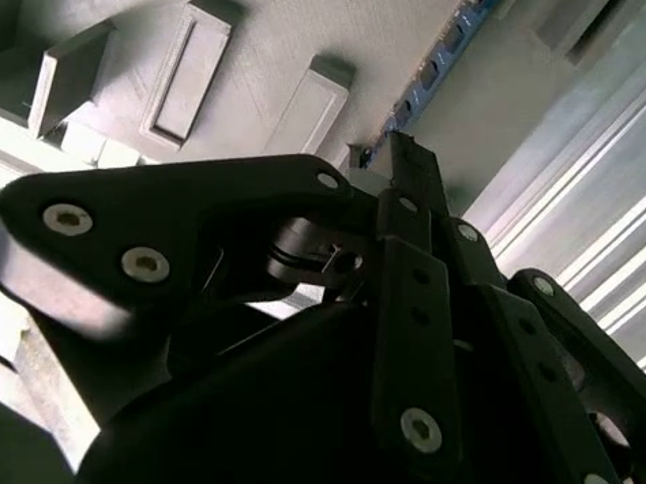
By my estimate, the surface at (269, 105) is 0.215 m from the camera.
The distance between the lens and the surface at (7, 209) is 0.075 m.
Relative to the camera, the surface at (555, 277) sits at a depth of 0.260 m.
Of the surface at (8, 153) and the surface at (634, 394), the camera is closer to the surface at (634, 394).
From the surface at (634, 394) to the surface at (8, 153) it is 0.260 m.
The distance from the camera to the surface at (583, 192) is 0.231 m.
The distance between the lens and the surface at (303, 334) is 0.083 m.
